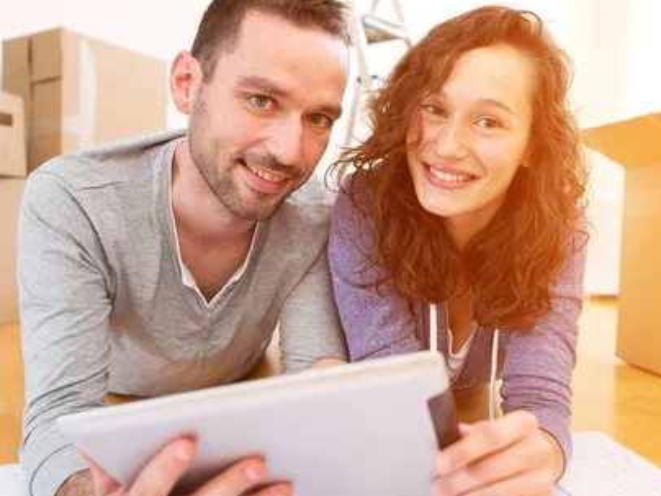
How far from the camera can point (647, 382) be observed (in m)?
1.23

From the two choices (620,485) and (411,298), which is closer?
(620,485)

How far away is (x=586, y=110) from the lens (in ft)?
8.81

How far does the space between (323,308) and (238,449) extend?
0.51 m

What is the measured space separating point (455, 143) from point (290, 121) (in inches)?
8.2

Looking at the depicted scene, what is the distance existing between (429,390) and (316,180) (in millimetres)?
781

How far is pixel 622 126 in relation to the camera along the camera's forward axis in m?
1.13

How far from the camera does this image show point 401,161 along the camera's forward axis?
856 millimetres

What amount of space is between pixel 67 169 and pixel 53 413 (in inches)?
12.3

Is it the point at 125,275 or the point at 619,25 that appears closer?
the point at 125,275

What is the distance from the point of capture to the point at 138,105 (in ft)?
6.71

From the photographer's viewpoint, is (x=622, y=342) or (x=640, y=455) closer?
(x=640, y=455)

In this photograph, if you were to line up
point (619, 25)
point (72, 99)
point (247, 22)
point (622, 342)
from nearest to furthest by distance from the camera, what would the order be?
point (247, 22), point (622, 342), point (72, 99), point (619, 25)

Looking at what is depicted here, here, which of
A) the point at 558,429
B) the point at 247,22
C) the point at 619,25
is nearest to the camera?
the point at 558,429

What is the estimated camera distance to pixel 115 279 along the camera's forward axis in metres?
0.80

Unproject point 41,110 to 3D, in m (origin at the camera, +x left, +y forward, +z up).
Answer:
(0.83, 1.88, 0.40)

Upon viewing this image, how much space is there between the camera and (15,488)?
70cm

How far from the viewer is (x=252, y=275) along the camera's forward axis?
34.7 inches

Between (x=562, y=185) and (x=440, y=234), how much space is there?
0.59 ft

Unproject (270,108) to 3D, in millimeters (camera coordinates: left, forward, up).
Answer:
(73, 786, 174)

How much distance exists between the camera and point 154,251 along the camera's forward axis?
808 mm

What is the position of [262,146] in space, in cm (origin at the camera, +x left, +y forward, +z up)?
(8, 78, 13)

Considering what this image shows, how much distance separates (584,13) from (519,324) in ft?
7.79
